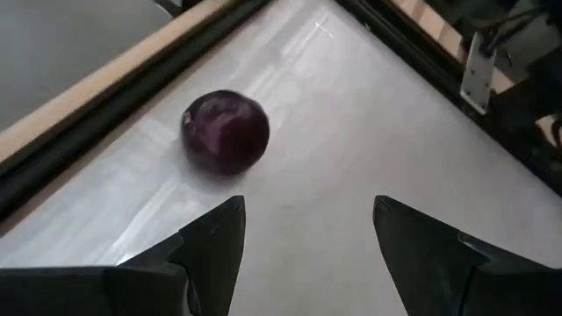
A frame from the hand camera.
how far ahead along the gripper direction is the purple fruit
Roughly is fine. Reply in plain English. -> Depth-wise, along the approach, the purple fruit lies in front of the fingers by 10 centimetres.
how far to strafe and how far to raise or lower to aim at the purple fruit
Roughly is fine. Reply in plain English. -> Lining up the fingers on the purple fruit means moving them 5 centimetres to the left and 1 centimetre up.
